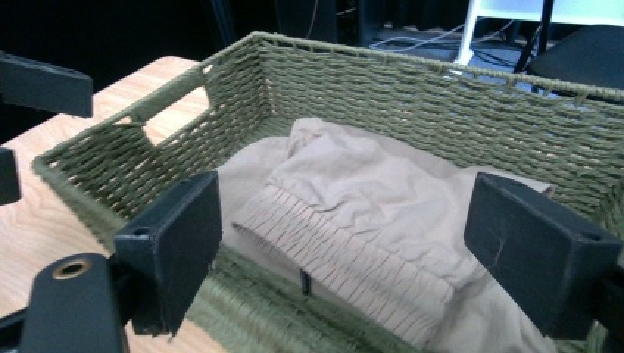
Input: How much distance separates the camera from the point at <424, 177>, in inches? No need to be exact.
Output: 13
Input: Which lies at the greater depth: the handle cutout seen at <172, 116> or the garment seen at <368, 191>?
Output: handle cutout
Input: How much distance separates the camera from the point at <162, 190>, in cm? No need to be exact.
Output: 33
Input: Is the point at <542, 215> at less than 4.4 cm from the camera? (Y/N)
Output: N
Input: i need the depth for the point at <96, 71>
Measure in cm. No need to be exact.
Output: 116
